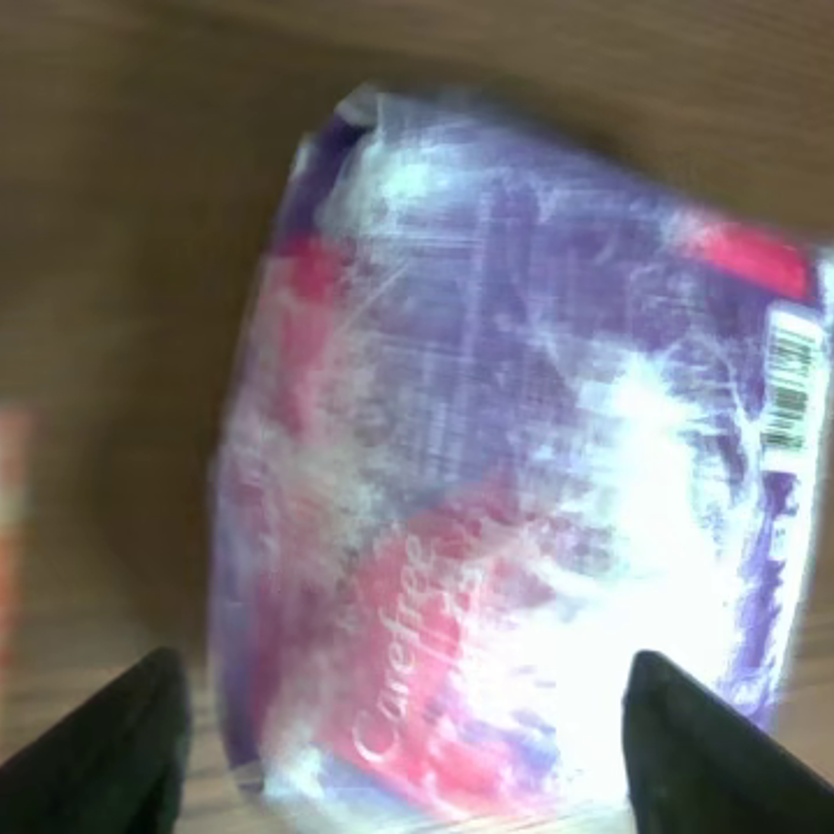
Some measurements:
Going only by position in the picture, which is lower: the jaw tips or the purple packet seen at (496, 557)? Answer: In the picture, the jaw tips appear lower than the purple packet seen at (496, 557).
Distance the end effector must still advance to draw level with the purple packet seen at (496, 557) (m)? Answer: Approximately 0.031 m.
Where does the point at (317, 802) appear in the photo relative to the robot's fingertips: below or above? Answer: In the photo, the point at (317, 802) is below the robot's fingertips.
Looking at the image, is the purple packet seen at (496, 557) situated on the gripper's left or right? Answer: Pretty sure it's right.
